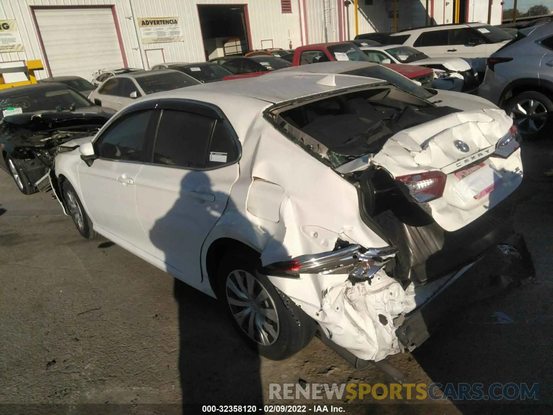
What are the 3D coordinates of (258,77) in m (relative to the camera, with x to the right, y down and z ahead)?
(-0.15, -1.12, 3.77)

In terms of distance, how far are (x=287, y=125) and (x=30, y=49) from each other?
2048cm

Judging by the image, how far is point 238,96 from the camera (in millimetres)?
2969

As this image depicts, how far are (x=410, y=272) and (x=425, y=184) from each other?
478 mm

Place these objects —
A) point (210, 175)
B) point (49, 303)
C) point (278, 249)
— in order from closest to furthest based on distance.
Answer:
point (278, 249), point (210, 175), point (49, 303)

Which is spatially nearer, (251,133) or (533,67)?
(251,133)

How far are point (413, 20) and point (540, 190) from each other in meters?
35.3

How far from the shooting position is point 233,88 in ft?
10.7

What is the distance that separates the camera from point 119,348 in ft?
10.8

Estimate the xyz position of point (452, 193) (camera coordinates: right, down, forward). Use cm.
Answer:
(100, -8, 249)

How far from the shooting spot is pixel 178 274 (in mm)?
3412

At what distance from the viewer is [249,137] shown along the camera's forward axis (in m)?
2.72

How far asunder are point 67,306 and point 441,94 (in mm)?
4681

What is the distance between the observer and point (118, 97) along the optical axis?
9875 millimetres

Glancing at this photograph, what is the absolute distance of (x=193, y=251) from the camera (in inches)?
123

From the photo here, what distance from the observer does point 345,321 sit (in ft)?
7.50

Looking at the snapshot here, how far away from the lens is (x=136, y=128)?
3.71 m

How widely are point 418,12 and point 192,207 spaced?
3824cm

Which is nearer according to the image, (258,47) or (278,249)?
(278,249)

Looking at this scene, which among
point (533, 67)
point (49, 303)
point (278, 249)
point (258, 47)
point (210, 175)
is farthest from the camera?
point (258, 47)

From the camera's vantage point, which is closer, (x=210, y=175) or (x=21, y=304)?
(x=210, y=175)

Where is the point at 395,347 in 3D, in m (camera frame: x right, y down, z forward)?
(0.66, 0.78, 2.44)

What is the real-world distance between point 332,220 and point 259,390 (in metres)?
1.25
